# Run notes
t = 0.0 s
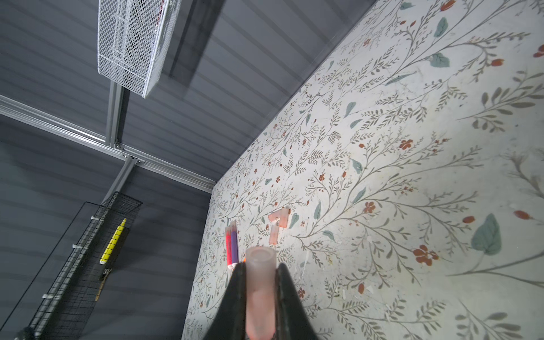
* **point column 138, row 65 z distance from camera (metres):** 0.44
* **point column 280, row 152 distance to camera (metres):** 0.51
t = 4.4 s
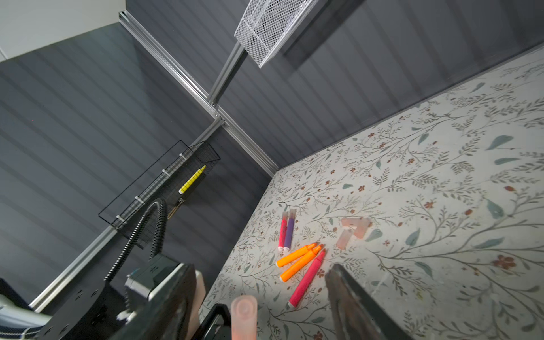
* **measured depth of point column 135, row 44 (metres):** 0.82
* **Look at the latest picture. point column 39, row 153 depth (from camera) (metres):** 0.57
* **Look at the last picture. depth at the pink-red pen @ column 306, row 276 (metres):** 0.38
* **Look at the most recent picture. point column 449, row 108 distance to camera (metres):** 0.40
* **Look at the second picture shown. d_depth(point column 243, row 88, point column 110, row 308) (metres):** 0.60
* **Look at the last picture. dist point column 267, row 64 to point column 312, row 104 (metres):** 0.21
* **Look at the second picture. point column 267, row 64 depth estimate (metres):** 0.67
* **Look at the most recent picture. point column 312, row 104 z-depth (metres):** 0.69
